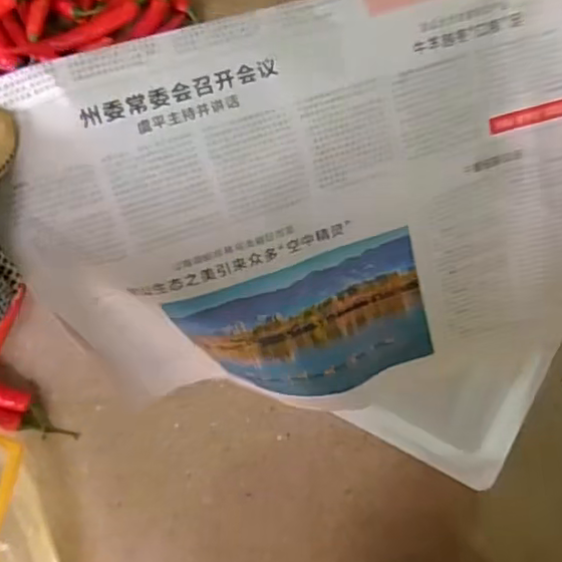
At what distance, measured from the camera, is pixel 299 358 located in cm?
41.6

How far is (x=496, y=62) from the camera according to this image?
1.251 feet

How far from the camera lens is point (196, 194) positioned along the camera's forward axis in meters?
0.37

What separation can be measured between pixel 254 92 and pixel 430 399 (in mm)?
314

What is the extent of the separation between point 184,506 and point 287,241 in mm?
354

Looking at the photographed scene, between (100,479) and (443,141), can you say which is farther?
(100,479)

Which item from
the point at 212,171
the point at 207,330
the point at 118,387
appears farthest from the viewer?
the point at 118,387

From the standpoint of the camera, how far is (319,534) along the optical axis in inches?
24.23

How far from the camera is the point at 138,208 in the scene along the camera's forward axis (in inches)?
14.57

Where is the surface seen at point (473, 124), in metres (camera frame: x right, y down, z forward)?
(0.125, -0.101, 0.392)

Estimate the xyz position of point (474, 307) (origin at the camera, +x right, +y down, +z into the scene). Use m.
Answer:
(0.137, 0.019, 0.433)

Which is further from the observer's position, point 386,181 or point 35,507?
point 35,507

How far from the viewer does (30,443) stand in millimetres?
629

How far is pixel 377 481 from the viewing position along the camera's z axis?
0.61 meters

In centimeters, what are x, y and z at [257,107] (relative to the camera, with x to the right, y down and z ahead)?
(-1.3, -10.1, 36.5)

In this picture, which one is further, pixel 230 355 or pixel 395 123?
pixel 230 355

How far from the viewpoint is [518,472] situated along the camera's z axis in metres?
0.60

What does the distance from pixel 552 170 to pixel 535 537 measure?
14.92 inches

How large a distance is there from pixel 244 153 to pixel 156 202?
0.190ft

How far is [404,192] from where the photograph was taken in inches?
15.34

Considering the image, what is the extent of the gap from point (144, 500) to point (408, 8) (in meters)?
0.50

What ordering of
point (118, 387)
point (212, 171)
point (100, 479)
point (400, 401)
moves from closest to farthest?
point (212, 171), point (118, 387), point (400, 401), point (100, 479)

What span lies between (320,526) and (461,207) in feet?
1.19
